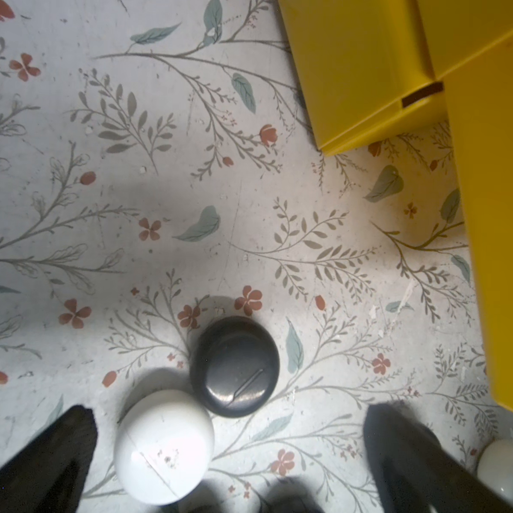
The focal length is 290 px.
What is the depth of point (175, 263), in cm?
15.7
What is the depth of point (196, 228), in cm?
16.1
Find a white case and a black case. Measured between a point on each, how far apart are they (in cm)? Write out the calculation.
White case: at (162, 446), depth ≈ 13.5 cm
Black case: at (234, 366), depth ≈ 14.5 cm
Offset across the image ≈ 4.7 cm
Depth offset = 14.5 − 13.5 = 1.0 cm
Total distance = √(offset across the image² + depth offset²) = √(4.7² + 1.0²) = 4.8 cm
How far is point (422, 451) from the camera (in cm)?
7.1
